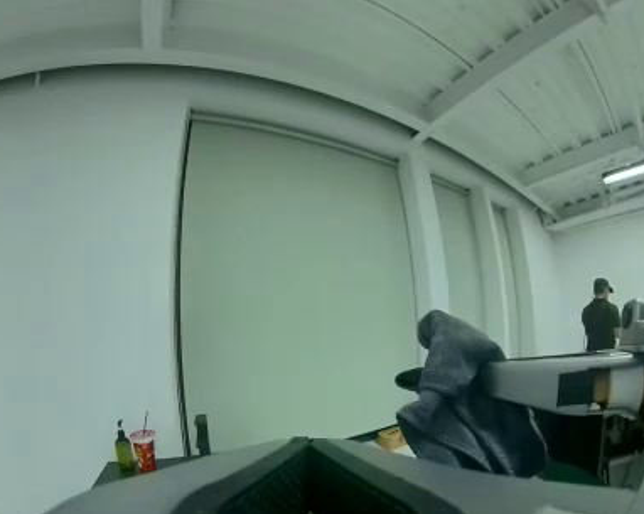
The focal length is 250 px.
What's the depth of the spot at (344, 349) in this frame? No need to be exact. Answer: 1.4 m
How far from the spot at (504, 403) is the spot at (513, 236)? No need to be exact. Answer: 3.3 m
Which is further off, the spot at (504, 403) or the spot at (356, 317)? Answer: the spot at (356, 317)
